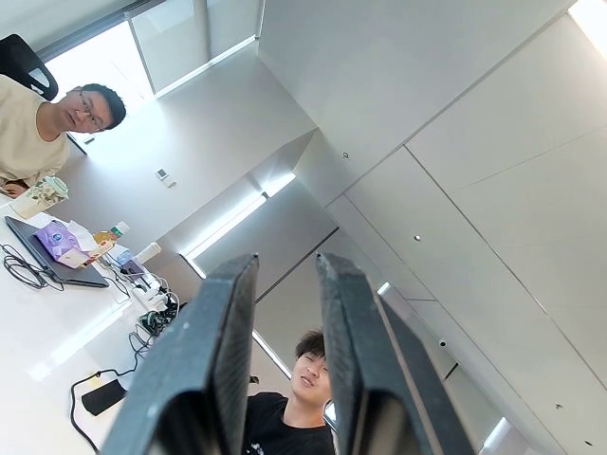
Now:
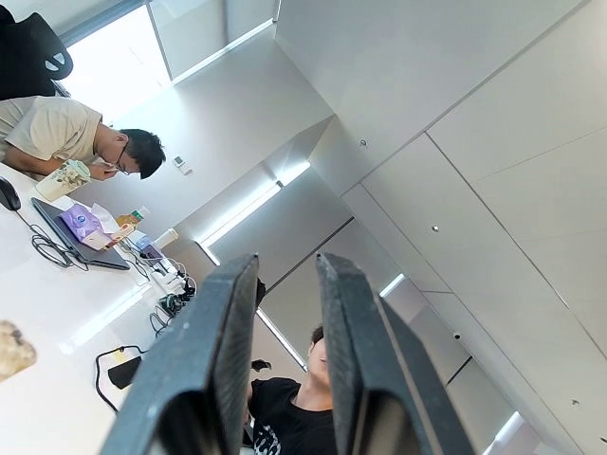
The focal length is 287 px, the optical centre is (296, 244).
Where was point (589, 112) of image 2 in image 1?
[558, 126]
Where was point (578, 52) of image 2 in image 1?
[546, 69]
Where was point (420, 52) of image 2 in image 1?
[398, 69]
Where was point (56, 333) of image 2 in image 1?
[28, 358]
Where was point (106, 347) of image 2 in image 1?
[82, 374]
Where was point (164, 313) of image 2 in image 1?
[145, 331]
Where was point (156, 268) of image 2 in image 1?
[137, 284]
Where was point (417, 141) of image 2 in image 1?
[397, 154]
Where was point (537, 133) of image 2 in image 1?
[510, 146]
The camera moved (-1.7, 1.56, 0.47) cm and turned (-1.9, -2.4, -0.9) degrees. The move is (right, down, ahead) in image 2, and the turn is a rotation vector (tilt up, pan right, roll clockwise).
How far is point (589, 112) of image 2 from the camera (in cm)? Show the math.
In image 1: (558, 126)
Lens distortion: small
Without the rotation = (558, 126) rotated by (1.9, 2.4, 0.9) degrees = (587, 114)
Parallax in x = 587 − 589 = -2 px, too small to triangulate
Depth ≈ 132.1 cm
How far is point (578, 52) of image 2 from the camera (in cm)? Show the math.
In image 1: (546, 69)
Lens distortion: too large to triangulate
Depth ≈ 123.1 cm
